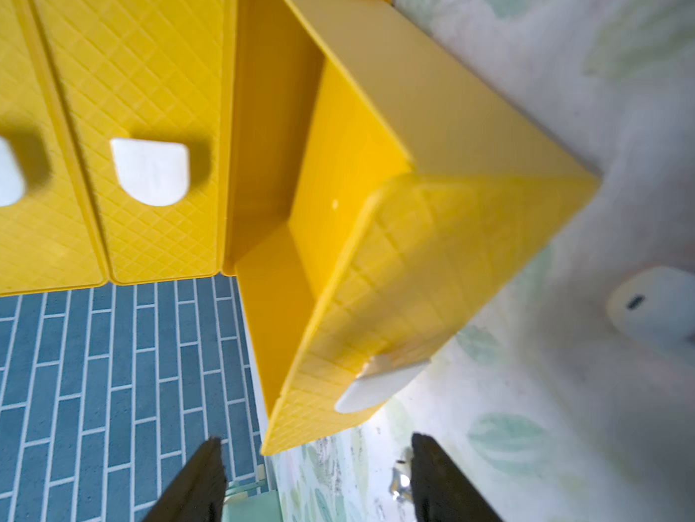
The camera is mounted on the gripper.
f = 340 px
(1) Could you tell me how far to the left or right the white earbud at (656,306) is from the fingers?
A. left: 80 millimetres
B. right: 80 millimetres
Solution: B
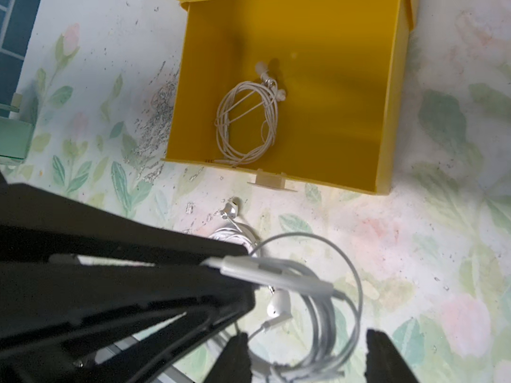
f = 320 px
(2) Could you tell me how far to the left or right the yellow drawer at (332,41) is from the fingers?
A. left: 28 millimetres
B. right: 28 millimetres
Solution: B
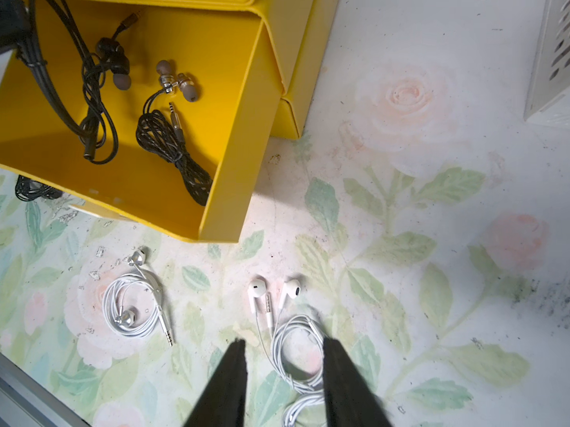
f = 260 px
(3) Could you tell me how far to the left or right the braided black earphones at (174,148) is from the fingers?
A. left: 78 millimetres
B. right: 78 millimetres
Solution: A
